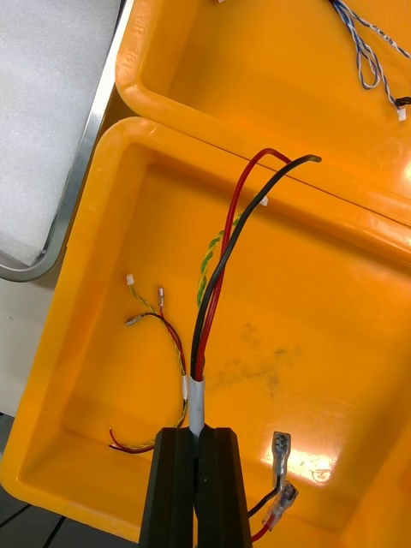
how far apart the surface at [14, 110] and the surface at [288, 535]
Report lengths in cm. Roughly 44.4 centimeters
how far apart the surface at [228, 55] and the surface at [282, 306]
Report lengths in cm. Roughly 20.1 centimeters
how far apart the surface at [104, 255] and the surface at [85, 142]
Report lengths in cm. Roughly 8.2 centimeters
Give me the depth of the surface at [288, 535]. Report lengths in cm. Roughly 31.8 centimeters
